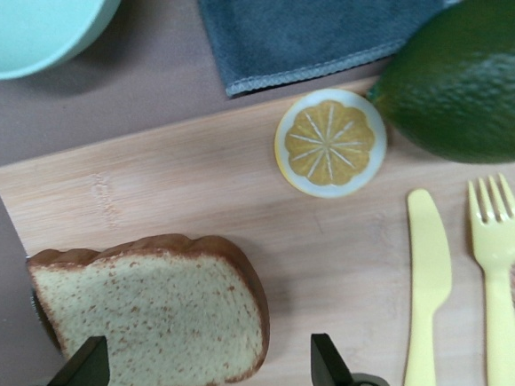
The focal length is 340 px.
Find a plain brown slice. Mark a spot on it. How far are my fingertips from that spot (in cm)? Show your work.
Where the fingertips would meet: pixel (210, 339), depth ≈ 16.4 cm
Plain brown slice: pixel (151, 324), depth ≈ 22.3 cm
Forward = object depth - fingertip depth = 22.3 - 16.4 = 5.9 cm
Right of the fingertips ≈ -4.2 cm
Down from the fingertips ≈ 1.2 cm
Total distance = √(forward² + right² + down²) = √(5.9² + (-4.2)² + 1.2²) = 7.3 cm
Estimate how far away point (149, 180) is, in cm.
20.6
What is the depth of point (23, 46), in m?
0.176
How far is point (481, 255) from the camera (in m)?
0.194
